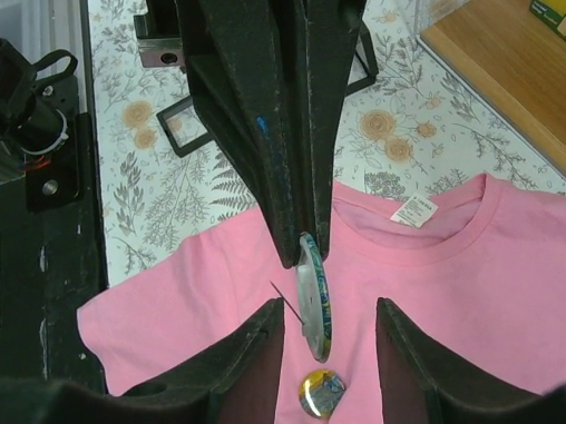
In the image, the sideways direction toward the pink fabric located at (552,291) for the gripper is right.
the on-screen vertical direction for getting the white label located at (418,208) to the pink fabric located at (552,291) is down
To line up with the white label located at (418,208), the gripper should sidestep right.
